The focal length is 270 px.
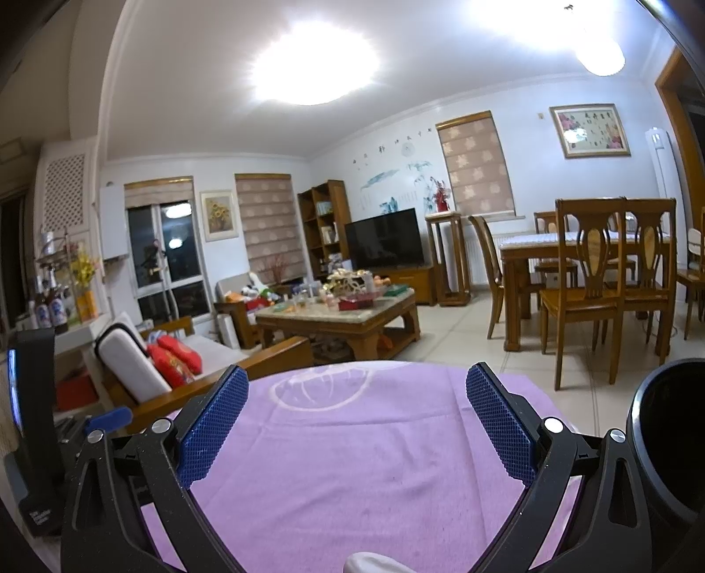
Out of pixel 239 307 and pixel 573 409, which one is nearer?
pixel 573 409

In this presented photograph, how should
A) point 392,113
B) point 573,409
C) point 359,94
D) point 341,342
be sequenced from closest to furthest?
point 573,409 → point 341,342 → point 359,94 → point 392,113

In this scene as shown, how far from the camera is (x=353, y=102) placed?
2.888m

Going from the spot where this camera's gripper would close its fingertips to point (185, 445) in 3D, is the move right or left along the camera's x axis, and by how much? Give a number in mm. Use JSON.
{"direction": "left", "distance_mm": 51}

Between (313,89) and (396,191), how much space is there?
6.315 feet

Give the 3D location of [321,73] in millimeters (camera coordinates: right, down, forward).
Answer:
(-336, -2248, 2088)

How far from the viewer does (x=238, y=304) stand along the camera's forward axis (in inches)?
116.44

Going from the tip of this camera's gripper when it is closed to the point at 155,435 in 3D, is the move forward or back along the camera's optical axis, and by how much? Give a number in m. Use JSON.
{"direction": "back", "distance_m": 0.073}

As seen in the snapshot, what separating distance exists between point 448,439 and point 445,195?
3.267 meters

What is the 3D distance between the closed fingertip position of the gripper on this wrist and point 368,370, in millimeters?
305

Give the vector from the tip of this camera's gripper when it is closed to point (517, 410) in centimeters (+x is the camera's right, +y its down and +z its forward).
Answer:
(5.2, 0.1, -5.8)

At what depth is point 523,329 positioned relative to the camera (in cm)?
200.3

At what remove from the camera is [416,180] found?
3552mm

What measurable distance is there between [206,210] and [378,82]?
2826 millimetres

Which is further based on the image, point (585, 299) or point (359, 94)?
point (359, 94)

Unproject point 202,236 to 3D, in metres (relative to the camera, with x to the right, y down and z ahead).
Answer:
(-2.092, -0.802, 3.271)

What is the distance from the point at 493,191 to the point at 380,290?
2.134 m

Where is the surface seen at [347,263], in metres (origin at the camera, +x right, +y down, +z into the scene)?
(-0.100, -0.469, 4.104)

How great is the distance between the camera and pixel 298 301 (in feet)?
8.477

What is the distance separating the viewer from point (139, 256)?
8.575 ft

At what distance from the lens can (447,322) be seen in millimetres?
2633

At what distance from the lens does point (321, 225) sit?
14.329 feet

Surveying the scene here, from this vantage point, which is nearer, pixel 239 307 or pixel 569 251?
pixel 569 251

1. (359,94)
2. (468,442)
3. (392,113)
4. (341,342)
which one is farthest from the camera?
(392,113)

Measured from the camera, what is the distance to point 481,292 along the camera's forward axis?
10.899 feet

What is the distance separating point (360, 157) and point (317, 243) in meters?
1.622

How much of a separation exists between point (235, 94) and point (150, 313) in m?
2.741
